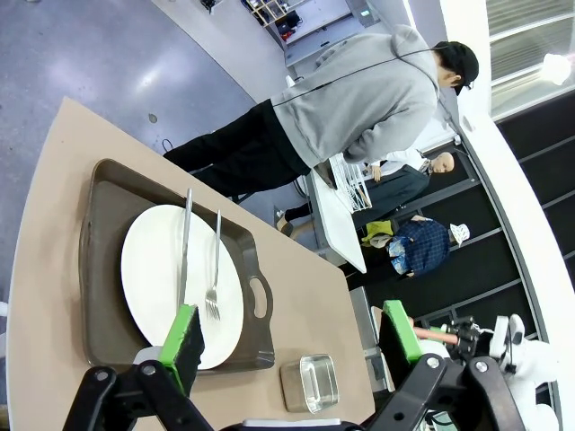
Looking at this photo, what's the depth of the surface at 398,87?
approx. 37.6 in
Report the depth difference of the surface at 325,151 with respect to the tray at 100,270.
approx. 30.7 in
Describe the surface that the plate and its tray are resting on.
They are on a flat, light tan tabletop.
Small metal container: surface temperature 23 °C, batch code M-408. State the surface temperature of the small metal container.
23 °C
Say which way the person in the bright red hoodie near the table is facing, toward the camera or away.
The person nearest the table is wearing a grey hoodie, not a red one, and is turned mostly away from the camera.
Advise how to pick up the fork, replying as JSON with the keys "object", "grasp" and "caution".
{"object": "fork", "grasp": "pinch the handle across its narrow width", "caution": "avoid pushing down on the plate or knocking the knife beside it"}
